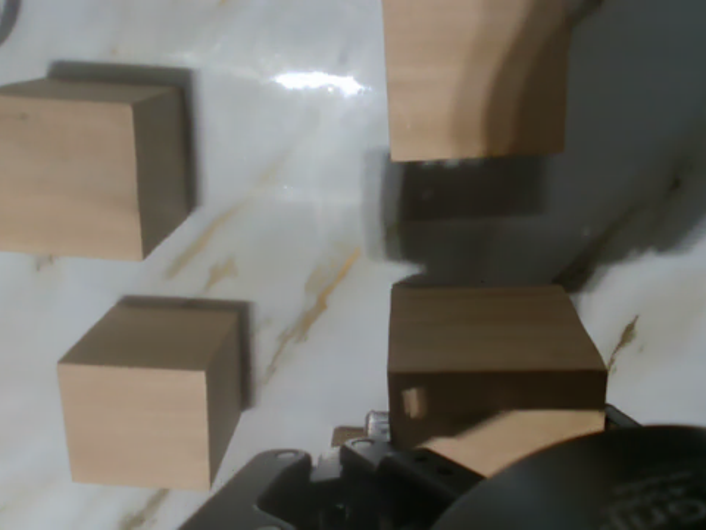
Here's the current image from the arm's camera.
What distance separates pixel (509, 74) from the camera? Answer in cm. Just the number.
22.1
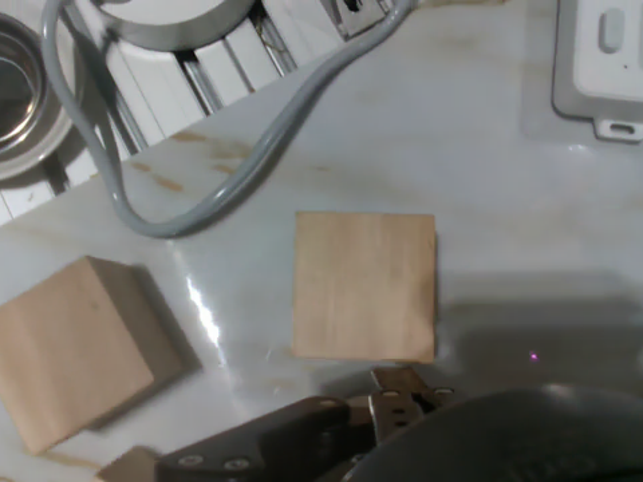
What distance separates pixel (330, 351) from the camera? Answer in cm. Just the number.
24.6
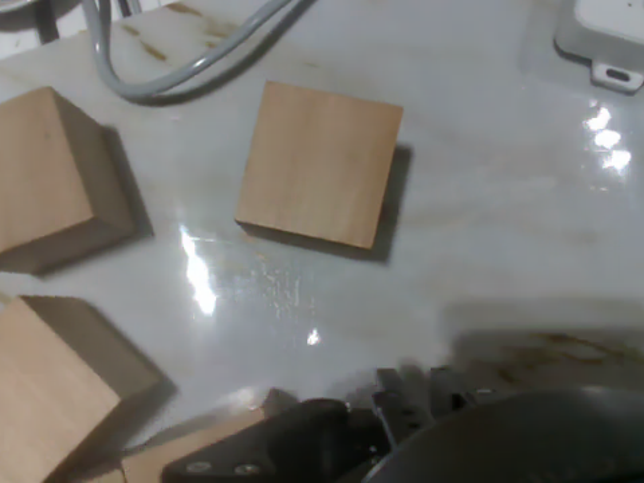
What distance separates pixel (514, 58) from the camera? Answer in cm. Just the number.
30.9
